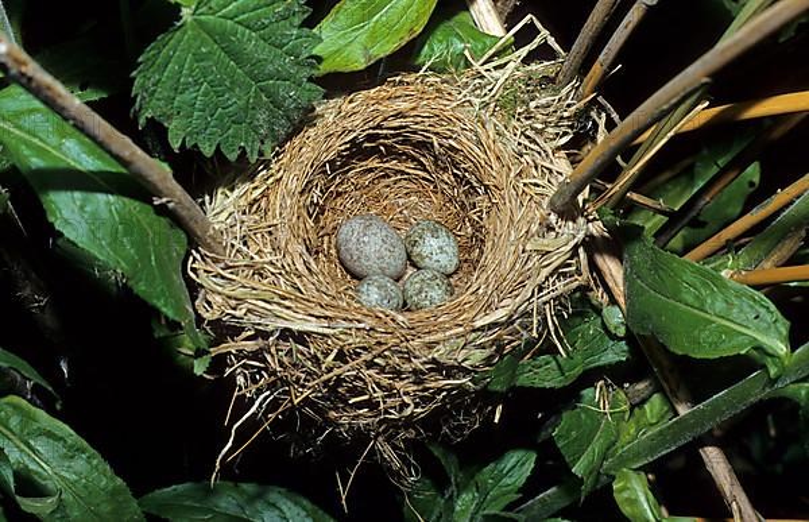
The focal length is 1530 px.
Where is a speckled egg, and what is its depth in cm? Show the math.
Position in the image: (371, 247)
Endpoints: (339, 229), (405, 267)
Size in pixels = √((405 − 339)² + (267 − 229)²) = 76 px
True size ≈ 2.5 cm
Depth = focal length × true size ÷ size in pixels = 1530 × 2.5 ÷ 76 = 50.3 cm
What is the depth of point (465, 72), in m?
0.458
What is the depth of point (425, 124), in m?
0.469
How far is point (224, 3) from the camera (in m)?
0.395
